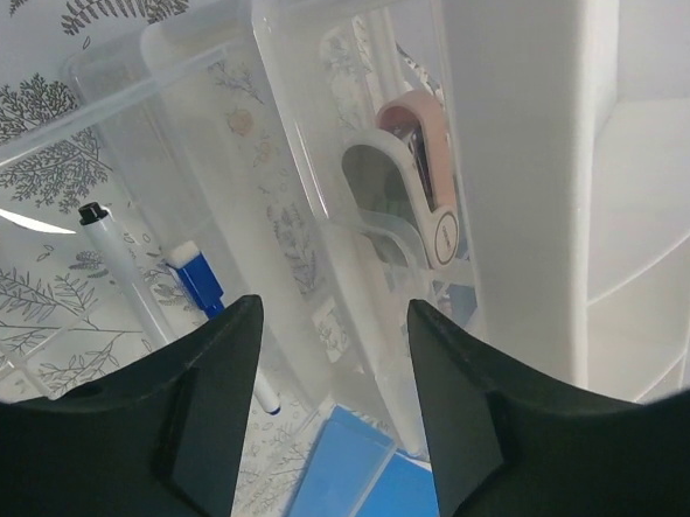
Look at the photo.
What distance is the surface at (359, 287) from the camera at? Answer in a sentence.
I'd estimate 18.8 cm.
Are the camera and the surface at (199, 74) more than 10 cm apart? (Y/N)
Y.
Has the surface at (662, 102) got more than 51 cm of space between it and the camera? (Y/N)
N.
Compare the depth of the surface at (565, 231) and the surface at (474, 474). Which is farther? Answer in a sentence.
The surface at (565, 231), it's more distant.
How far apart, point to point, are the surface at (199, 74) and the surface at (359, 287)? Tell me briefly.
Just about 10.9 cm.
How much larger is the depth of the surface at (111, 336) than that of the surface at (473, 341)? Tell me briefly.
14.7 cm, approximately.
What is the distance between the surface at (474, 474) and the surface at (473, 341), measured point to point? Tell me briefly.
~3.1 cm
